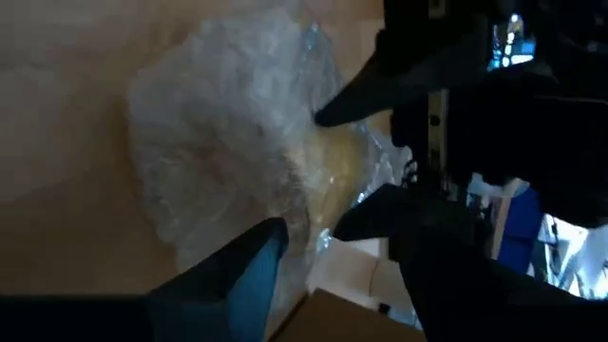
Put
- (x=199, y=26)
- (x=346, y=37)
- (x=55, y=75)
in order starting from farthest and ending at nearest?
(x=346, y=37) > (x=199, y=26) > (x=55, y=75)

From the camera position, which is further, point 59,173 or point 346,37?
point 346,37

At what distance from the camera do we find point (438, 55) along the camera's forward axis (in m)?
0.14

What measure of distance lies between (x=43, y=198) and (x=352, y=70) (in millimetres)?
283

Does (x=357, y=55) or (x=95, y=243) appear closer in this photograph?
(x=95, y=243)

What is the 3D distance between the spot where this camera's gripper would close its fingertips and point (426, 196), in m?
0.09

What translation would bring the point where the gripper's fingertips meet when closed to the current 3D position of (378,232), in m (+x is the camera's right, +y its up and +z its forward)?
(0.029, -0.013, 0.053)

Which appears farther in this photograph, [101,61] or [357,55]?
[357,55]

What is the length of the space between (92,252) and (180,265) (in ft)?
0.17

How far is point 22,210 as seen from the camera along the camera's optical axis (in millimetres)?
111

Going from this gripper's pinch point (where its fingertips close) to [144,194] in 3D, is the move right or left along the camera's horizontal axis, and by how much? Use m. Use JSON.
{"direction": "left", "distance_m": 0.089}

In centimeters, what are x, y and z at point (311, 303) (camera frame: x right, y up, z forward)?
(0.7, -13.1, 30.8)

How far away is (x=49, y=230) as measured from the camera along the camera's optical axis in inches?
4.74

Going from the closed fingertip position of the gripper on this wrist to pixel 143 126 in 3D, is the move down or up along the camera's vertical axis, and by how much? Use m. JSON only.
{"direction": "up", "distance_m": 0.039}

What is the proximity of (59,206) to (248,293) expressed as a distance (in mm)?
103

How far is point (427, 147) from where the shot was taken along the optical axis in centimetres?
19.2

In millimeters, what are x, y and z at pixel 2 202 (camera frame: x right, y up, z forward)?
(-105, -11, 106)

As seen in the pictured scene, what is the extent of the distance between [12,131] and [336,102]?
0.12 meters

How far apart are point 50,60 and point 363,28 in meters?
0.29

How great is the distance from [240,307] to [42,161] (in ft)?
0.34

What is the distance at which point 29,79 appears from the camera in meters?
0.11

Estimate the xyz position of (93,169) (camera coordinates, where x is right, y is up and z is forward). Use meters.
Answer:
(-0.089, 0.001, 0.129)

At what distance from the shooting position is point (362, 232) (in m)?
0.16

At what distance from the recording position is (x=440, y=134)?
0.18 metres

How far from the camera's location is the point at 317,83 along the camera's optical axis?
146mm

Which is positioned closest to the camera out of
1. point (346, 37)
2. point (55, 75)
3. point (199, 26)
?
point (55, 75)

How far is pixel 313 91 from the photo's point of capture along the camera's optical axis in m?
0.14
